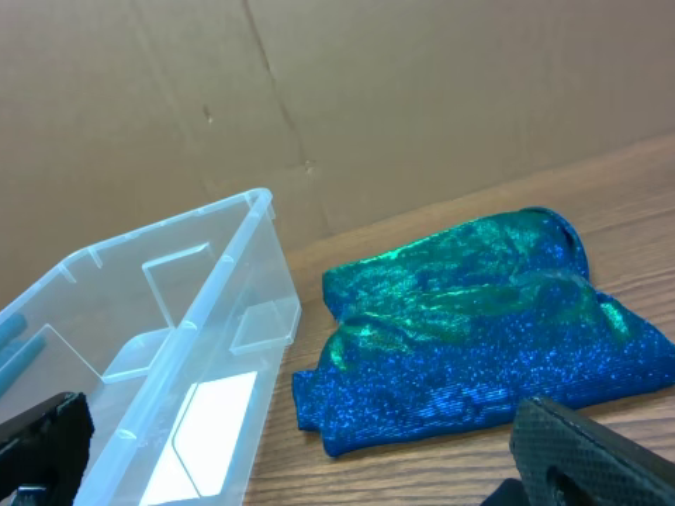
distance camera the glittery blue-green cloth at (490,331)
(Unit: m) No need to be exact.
0.33 m
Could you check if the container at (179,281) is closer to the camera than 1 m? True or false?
True
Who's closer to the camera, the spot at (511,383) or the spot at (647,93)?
The spot at (511,383)
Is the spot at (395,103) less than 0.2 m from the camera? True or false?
False
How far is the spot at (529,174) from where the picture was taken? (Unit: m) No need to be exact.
0.60 m
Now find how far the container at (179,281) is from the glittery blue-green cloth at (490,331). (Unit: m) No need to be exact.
0.36 m
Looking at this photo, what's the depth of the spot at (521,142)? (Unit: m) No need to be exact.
0.59 m
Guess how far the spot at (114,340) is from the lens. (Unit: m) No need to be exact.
0.54 m
